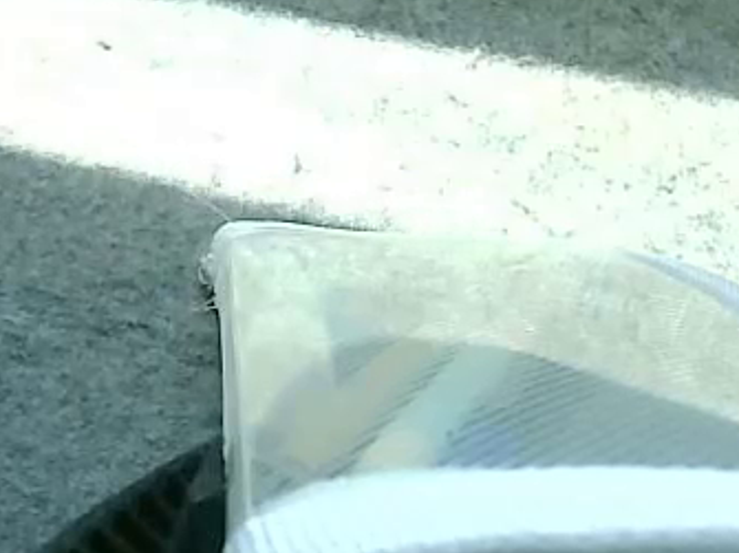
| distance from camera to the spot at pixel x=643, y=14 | 33.5 centimetres. |
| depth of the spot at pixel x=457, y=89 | 31.9 centimetres. |
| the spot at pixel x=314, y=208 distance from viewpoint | 30.0 centimetres. |
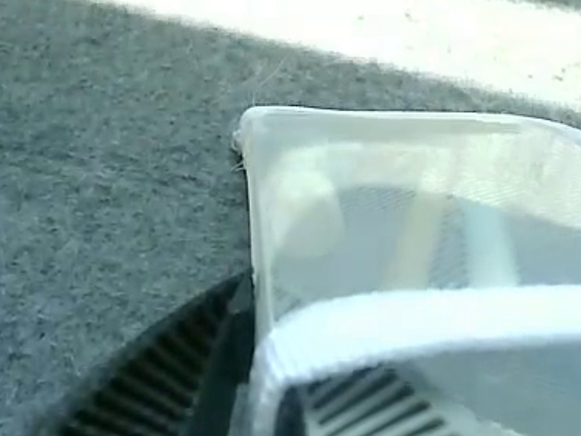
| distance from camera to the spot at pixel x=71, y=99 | 29.3 centimetres. |
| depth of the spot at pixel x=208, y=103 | 29.3 centimetres. |
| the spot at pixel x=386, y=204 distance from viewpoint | 27.4 centimetres. |
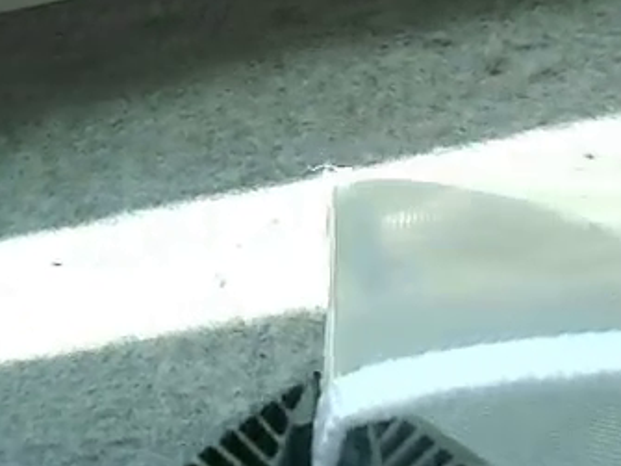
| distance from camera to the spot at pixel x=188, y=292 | 31.6 centimetres. |
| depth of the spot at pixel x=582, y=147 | 32.9 centimetres. |
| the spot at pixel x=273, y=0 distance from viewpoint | 43.9 centimetres. |
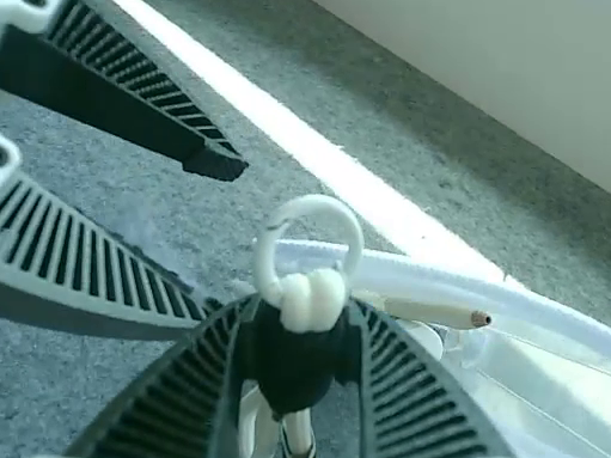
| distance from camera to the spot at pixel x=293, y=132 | 44.3 centimetres. |
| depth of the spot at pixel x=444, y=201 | 42.7 centimetres. |
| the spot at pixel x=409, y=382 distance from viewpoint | 9.6 centimetres. |
